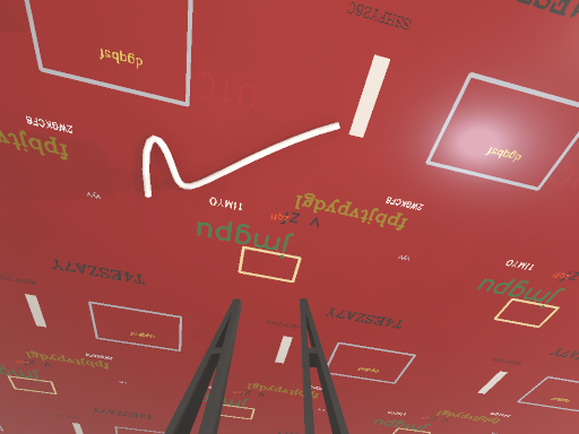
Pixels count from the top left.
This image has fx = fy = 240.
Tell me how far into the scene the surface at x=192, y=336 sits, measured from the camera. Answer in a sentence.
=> From where the picture was taken, the surface at x=192, y=336 is about 12.2 inches away.
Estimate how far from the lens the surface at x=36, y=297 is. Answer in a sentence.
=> Looking through the camera, the surface at x=36, y=297 is about 11.1 inches away.
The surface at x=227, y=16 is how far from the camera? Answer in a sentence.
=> From where the picture was taken, the surface at x=227, y=16 is about 6.4 inches away.
